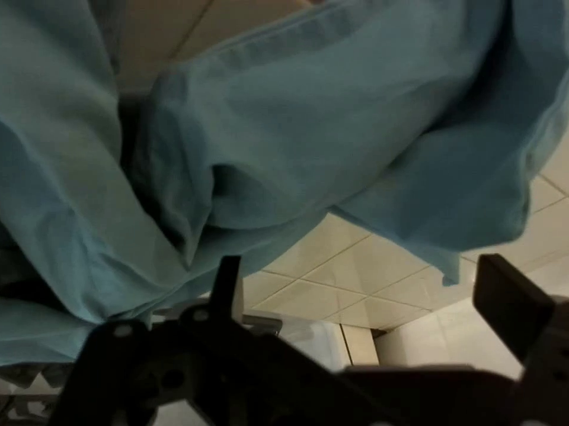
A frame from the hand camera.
Question: does the spot at (408, 259) exceed 28 centimetres in distance from the camera
A) No
B) Yes
Answer: B) Yes

Question: Measure the spot at (341, 290) to the spot at (56, 318), straight line.
A) 68.1 centimetres
B) 32.2 centimetres
Answer: B) 32.2 centimetres

Question: Tell me the distance between the spot at (322, 360) and the spot at (382, 392).
A) 25.9 centimetres
B) 51.7 centimetres
Answer: B) 51.7 centimetres

Question: For this image, determine the depth of the spot at (341, 290).
A) 48.7 centimetres
B) 27.4 centimetres
C) 86.8 centimetres
D) 15.4 centimetres
Answer: A) 48.7 centimetres

